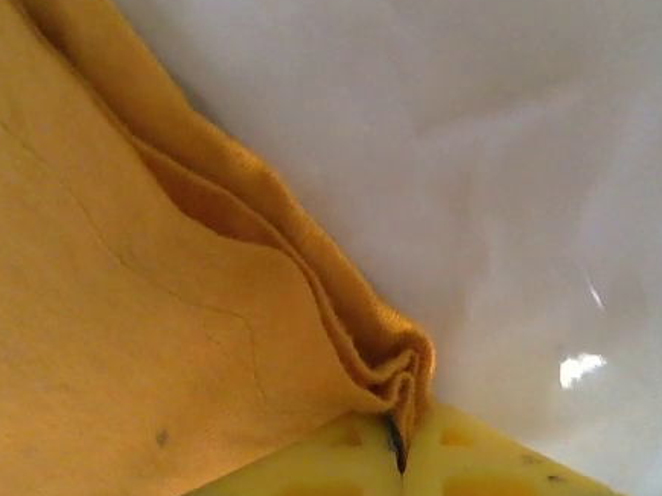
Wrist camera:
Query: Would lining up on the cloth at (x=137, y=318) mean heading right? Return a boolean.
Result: False
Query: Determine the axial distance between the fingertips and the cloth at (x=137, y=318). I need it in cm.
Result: 0.5 centimetres.
